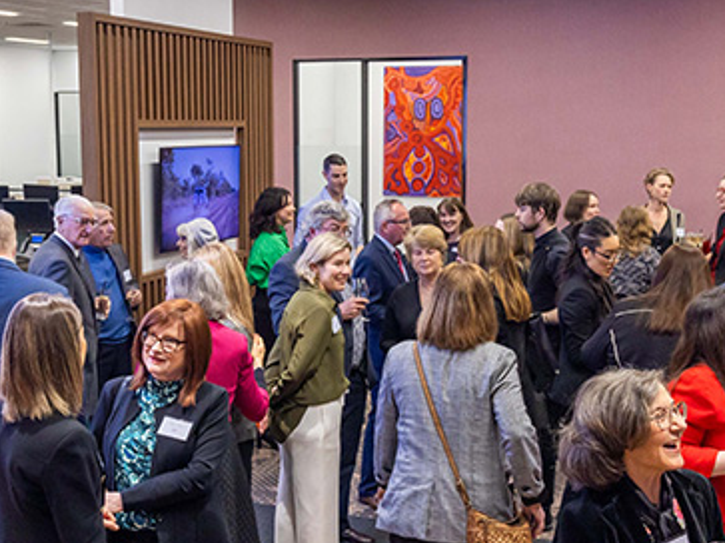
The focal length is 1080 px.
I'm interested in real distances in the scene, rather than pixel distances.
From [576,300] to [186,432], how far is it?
2420 mm

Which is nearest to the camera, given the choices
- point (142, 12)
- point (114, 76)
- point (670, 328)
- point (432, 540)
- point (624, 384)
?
point (624, 384)

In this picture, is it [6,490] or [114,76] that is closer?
[6,490]

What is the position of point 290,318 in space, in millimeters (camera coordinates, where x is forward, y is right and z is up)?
(3948, -266, -172)

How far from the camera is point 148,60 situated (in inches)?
249

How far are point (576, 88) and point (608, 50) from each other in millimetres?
422

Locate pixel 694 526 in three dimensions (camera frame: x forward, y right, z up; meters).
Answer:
(2.30, 0.69, -0.53)

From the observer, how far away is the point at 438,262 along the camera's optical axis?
4315 mm

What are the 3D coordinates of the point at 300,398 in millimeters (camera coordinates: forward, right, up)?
(3961, -230, -466)

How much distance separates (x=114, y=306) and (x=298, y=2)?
218 inches

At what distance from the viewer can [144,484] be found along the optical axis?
2792 mm

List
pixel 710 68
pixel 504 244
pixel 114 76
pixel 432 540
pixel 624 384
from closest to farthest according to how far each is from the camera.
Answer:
pixel 624 384 < pixel 432 540 < pixel 504 244 < pixel 114 76 < pixel 710 68

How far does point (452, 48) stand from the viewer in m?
9.94

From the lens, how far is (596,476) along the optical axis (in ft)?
7.12

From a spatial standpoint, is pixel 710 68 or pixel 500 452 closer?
pixel 500 452

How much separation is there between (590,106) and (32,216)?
16.3 ft

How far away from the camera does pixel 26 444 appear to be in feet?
8.02

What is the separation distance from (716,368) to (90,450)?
169 cm

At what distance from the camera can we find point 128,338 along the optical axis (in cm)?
550

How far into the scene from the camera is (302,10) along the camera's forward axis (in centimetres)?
1019

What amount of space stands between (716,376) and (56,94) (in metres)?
18.2

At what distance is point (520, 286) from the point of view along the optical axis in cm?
457

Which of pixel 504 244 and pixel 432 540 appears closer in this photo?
pixel 432 540
